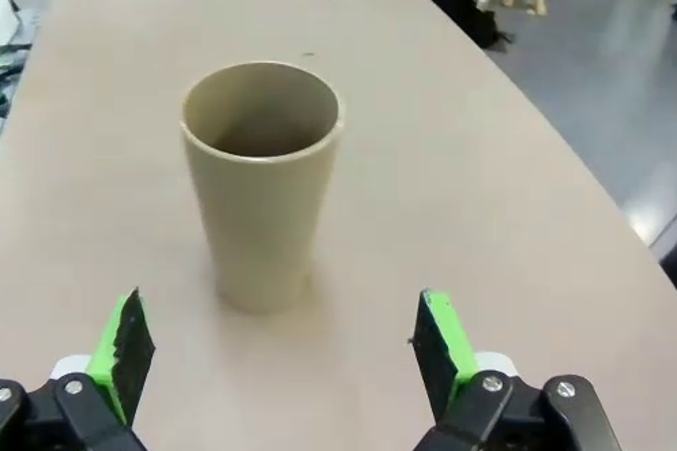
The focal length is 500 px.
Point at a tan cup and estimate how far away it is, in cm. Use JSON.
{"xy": [263, 123], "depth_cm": 30.8}
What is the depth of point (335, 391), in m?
0.294
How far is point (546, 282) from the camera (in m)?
0.356
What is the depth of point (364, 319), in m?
0.335
